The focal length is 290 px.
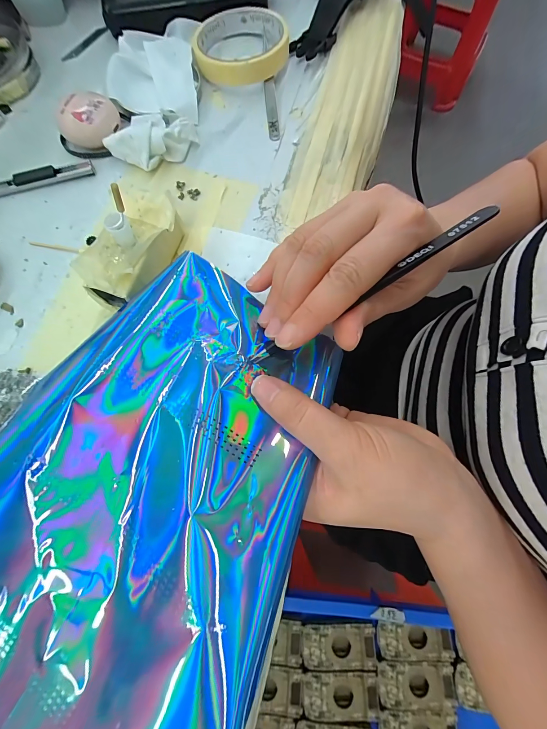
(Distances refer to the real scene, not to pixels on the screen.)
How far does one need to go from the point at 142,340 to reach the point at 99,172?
0.181 meters

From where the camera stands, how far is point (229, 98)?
0.889ft

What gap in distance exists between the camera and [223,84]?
269mm

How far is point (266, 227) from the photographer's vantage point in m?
0.234

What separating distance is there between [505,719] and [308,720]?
308 millimetres

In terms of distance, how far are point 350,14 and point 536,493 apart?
0.440 meters

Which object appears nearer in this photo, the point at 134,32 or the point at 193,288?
the point at 193,288

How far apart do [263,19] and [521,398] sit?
398mm

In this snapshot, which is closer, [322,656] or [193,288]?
[193,288]

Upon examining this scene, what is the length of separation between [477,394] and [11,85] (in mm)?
457

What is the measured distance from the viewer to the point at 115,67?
0.866ft

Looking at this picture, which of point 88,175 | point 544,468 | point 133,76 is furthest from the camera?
point 133,76

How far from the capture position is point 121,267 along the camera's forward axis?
18.0cm

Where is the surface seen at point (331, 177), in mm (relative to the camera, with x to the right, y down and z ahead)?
(49, -159, 246)

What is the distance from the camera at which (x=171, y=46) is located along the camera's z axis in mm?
272

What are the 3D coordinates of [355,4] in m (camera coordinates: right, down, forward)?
(0.080, -0.353, 0.283)

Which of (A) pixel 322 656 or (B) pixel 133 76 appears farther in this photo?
(A) pixel 322 656

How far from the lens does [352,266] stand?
0.131m

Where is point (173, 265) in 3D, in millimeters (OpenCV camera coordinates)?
(-61, -60, 176)

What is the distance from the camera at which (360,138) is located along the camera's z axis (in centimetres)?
25.7

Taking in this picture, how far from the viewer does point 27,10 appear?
0.284m

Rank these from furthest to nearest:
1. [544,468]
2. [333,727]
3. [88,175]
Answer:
[333,727] > [88,175] > [544,468]

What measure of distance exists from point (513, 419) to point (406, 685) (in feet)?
1.462
